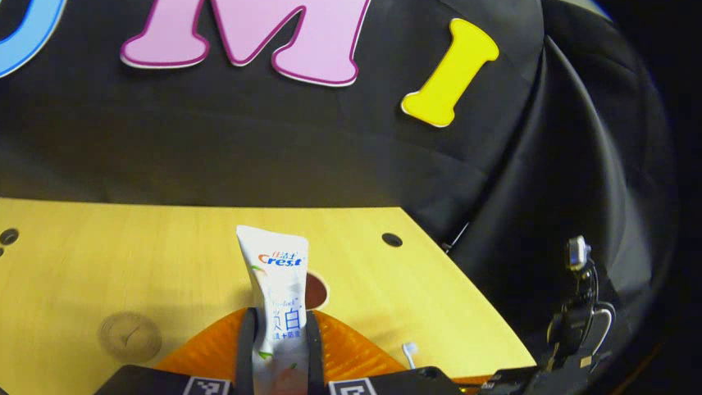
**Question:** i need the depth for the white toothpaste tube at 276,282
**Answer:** 12.7 centimetres

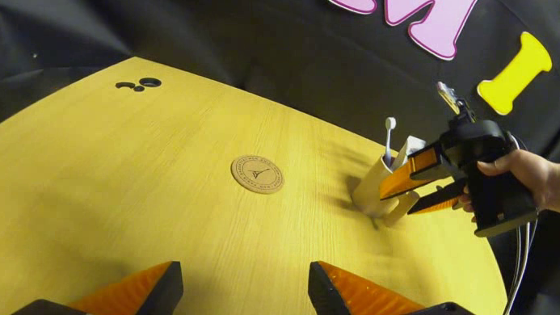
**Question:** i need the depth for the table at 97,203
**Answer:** 24.3 centimetres

